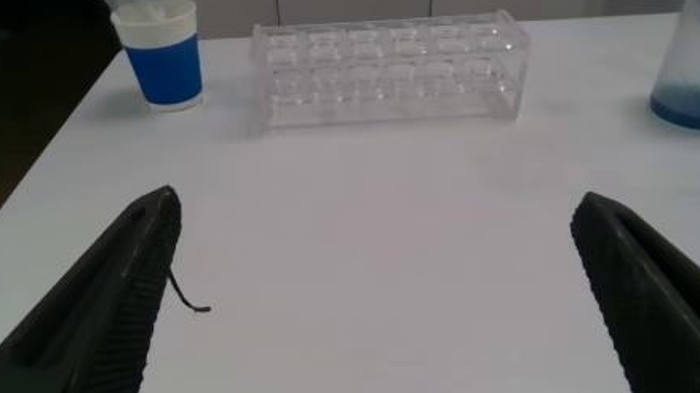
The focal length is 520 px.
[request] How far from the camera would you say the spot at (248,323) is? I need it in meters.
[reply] Around 0.304 m
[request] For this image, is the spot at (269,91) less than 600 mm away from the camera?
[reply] Yes
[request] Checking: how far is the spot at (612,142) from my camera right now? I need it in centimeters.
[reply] Around 44.6 cm
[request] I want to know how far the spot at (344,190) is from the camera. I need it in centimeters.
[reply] Around 40.4 cm
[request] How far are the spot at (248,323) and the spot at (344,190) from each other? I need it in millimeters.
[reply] Around 140 mm
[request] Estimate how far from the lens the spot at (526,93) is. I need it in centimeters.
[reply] Around 52.0 cm
